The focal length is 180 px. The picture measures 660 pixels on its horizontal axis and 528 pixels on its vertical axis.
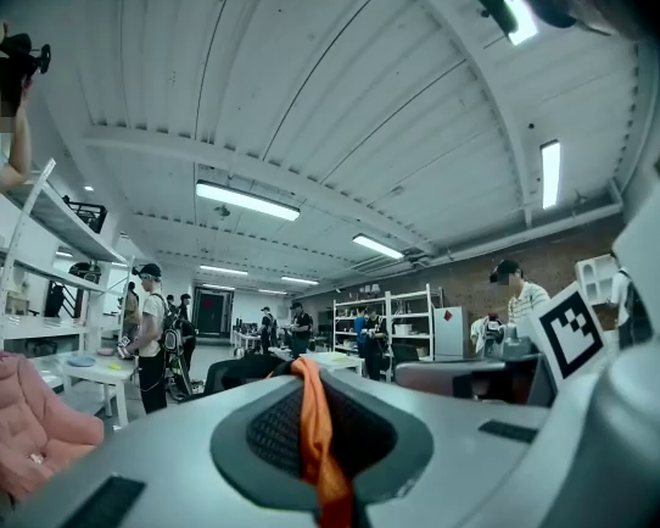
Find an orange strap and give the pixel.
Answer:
(315, 439)

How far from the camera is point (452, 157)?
1.769m

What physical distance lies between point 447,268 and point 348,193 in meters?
2.990

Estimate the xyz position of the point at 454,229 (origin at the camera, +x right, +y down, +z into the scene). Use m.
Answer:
(2.424, -0.686, 3.271)

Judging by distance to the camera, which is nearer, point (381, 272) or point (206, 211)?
point (206, 211)

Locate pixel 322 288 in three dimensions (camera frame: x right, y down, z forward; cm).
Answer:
(-22.7, 71.5, 537.3)

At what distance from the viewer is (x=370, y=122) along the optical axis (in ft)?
4.891

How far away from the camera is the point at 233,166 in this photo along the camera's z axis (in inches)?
64.85

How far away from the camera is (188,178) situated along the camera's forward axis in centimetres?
193.3

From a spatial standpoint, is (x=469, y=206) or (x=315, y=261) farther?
(x=315, y=261)

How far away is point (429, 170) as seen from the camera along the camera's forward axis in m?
1.989

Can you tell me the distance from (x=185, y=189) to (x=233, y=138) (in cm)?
124.5

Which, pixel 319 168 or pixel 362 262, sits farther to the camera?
pixel 362 262

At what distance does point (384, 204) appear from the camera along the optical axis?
2.698 m

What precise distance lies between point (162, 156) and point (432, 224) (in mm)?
4179

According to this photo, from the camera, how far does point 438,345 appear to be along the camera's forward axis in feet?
10.048

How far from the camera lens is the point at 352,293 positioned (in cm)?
511.6

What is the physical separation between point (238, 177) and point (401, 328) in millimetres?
4126
